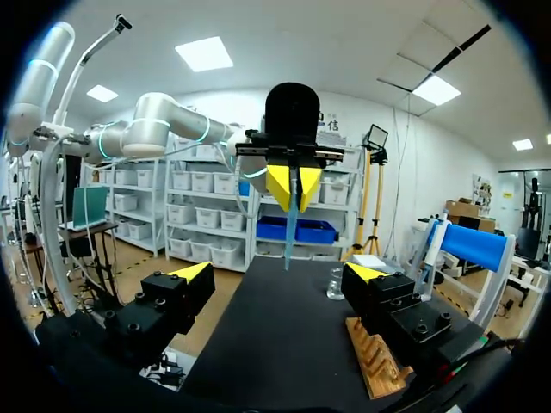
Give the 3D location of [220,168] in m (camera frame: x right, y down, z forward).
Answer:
(-0.814, -0.460, 2.422)

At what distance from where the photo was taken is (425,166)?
2285mm

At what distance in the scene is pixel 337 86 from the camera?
2.149m

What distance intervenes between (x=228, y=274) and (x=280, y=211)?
42.89 inches

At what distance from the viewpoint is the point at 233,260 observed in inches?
80.38

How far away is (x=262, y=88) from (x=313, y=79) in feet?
2.657

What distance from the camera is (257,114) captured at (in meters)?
2.419

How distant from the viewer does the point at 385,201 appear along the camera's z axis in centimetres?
234.2

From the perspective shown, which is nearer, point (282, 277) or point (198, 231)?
point (282, 277)

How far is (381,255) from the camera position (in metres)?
2.376

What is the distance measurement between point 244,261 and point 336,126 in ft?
7.303

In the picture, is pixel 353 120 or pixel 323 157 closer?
pixel 323 157

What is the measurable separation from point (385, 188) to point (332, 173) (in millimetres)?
909

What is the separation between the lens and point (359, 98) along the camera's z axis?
7.596ft

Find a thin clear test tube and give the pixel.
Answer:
(288,225)

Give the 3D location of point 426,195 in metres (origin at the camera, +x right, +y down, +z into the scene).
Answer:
(2.460, -0.090, 2.296)

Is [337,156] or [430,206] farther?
[430,206]

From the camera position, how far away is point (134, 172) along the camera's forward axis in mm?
2287
